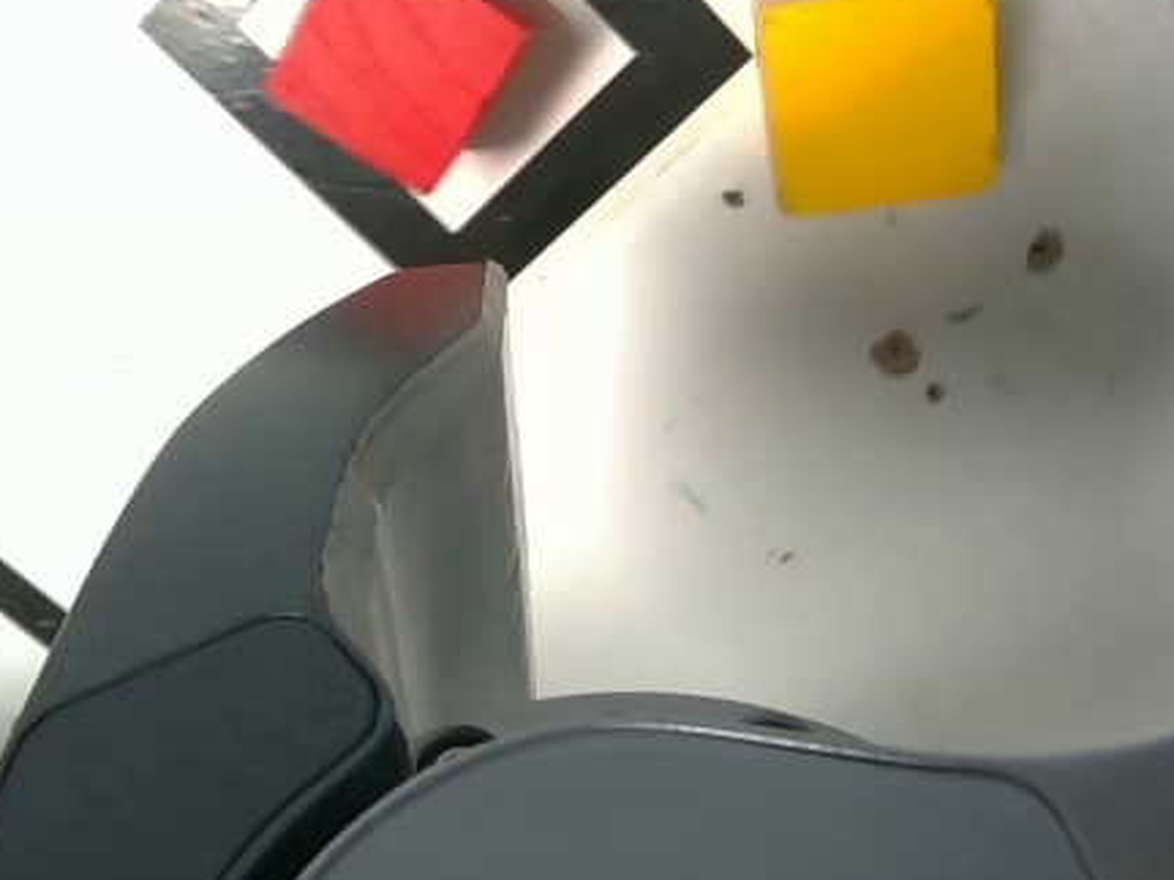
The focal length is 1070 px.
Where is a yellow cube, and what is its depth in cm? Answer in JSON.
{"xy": [875, 53], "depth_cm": 19.0}
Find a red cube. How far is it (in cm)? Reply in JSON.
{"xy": [399, 58], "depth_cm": 20.7}
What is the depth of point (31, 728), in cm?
7.0
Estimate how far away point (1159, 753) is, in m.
0.056
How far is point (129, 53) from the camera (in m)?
0.257
